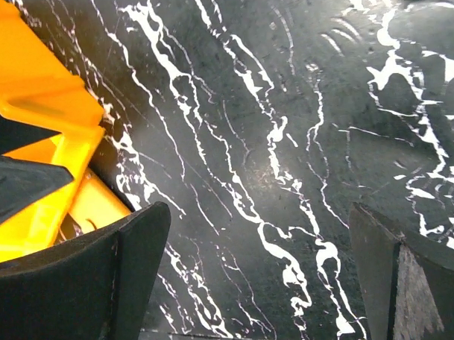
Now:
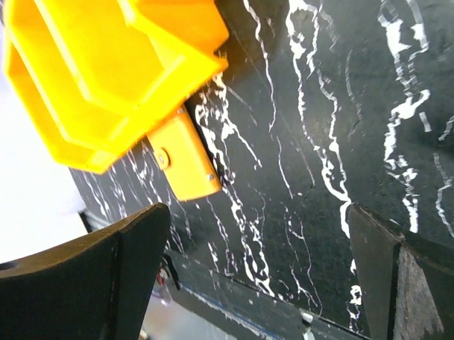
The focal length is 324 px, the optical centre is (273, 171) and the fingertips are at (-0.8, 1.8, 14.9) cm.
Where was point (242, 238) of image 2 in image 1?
[188, 288]
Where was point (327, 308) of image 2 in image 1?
[279, 329]
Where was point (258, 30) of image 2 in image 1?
[151, 99]
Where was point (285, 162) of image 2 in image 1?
[203, 204]
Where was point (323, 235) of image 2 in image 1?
[253, 260]
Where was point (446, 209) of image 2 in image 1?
[331, 204]
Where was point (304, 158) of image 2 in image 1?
[217, 196]
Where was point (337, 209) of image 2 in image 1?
[256, 232]
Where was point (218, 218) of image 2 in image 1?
[162, 276]
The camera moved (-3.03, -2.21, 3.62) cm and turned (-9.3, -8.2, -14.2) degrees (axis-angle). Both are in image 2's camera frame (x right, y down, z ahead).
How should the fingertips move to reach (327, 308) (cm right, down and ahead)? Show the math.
Match in image 1: (279, 329)
Lens distortion: small
With the camera's turn undone = (279, 329) rotated by (9.3, 8.2, 14.2) degrees = (293, 272)
Parallax in y = 272 - 308 = -36 px
Pixels from centre = 272 - 171 = 101 px
Depth = (focal length * move down - pixels from centre * move ahead) / parallax = (324 * (-2.21) - 101 * 3.62) / (-36) = (-716.04 - 365.62) / (-36) = -1081.66 / (-36) = 30.0 cm
Right of the camera = (x - centre x) * depth / focal length = (327 - 273) * 30.0 / 324 = 5.0 cm
Down from the camera = (y - centre y) * depth / focal length = (308 - 171) * 30.0 / 324 = 12.7 cm
From the fingertips = (right, down, depth) - fingertips = (5.0, 12.7, 30.0) - (-0.8, 1.8, 14.9) = (5.8, 10.9, 15.1) cm
Between the fingers? no
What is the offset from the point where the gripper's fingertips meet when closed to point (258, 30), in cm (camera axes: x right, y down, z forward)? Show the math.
Match in image 1: (151, 99)
Lens distortion: small
With the camera's turn undone = (151, 99) rotated by (9.3, 8.2, 14.2) degrees = (224, 23)
Parallax in x = 224 - 258 = -34 px
Pixels from centre = 224 - 273 = -49 px
Depth = (focal length * move right - pixels from centre * move ahead) / parallax = (324 * (-3.03) - (-49) * 3.62) / (-34) = (-981.72 - (-177.38)) / (-34) = -804.34 / (-34) = 23.7 cm
Right of the camera = (x - centre x) * depth / focal length = (258 - 273) * 23.7 / 324 = -1.1 cm
Down from the camera = (y - centre y) * depth / focal length = (30 - 171) * 23.7 / 324 = -10.3 cm
From the fingertips = (right, down, depth) - fingertips = (-1.1, -10.3, 23.7) - (-0.8, 1.8, 14.9) = (-0.3, -12.1, 8.8) cm
Between the fingers? no
